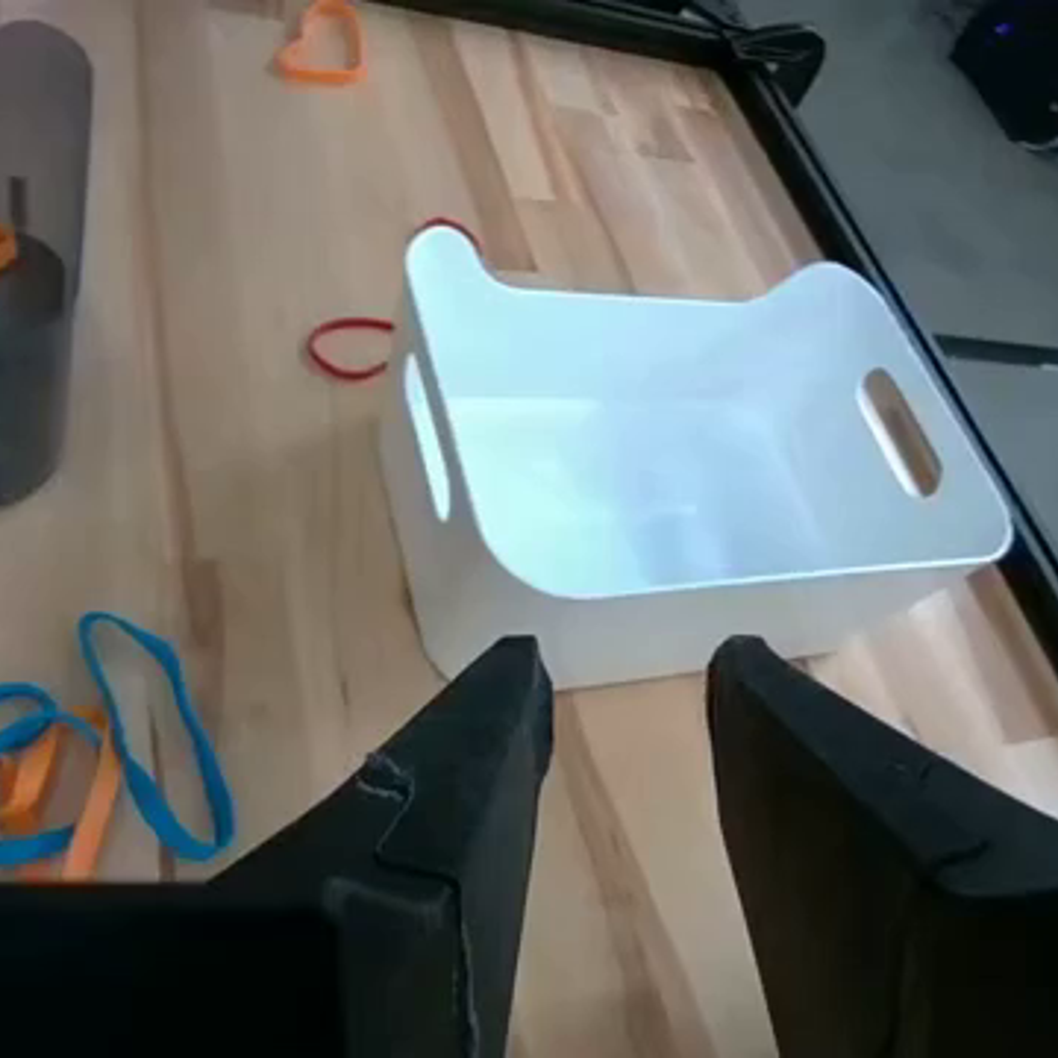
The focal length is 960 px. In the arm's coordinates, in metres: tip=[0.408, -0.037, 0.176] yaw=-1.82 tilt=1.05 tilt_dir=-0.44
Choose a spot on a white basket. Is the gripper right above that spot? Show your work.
White basket: pixel (656, 489)
Going straight down, the gripper lands at: (371, 1008)
Offset right in the picture ≈ 0.090 m
Offset up in the picture ≈ 0.194 m
Picture right, in the arm's axes = (cos(yaw), sin(yaw)) = (cos(-1.82), sin(-1.82)) = (-0.247, -0.969)
Picture up, in the arm's axes = (-sin(yaw), cos(yaw)) = (0.969, -0.247)
Move = offset right * picture right + offset up * picture up = 0.090 * (-0.247, -0.969) + 0.194 * (0.969, -0.247) = (0.166, -0.135) m
Target = tip + move = (0.408, -0.037) + (0.166, -0.135) = (0.574, -0.172) m
Distance to move = sqrt(0.166^2 + (-0.135)^2) = 0.214 m
Lined up (within 0.02 m)? 0.214 >= 0.02, so no
